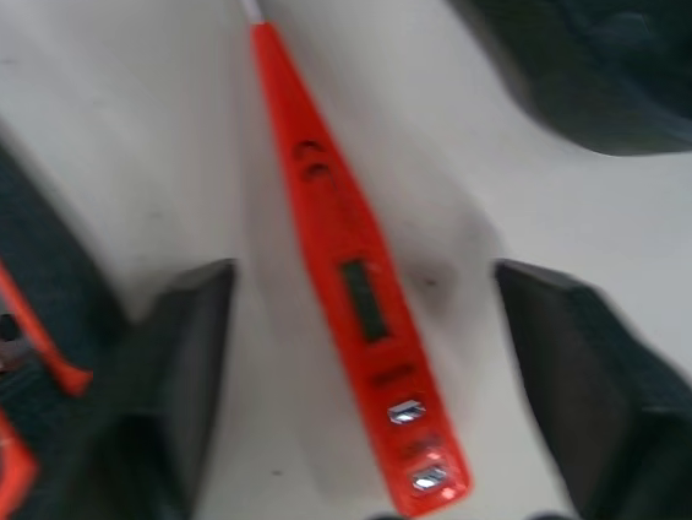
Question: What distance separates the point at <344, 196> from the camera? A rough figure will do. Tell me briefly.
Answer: Maybe 94 mm.

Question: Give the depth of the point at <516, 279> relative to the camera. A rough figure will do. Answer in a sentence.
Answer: I'd say 99 mm.

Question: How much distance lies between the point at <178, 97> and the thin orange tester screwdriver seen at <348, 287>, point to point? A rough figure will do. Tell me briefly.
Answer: About 51 mm apart.

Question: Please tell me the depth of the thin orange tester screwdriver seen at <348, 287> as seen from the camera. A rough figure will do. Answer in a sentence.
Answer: The camera is 94 mm from the thin orange tester screwdriver seen at <348, 287>.

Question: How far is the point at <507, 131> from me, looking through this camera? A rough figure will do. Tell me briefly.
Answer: About 106 mm from the camera.

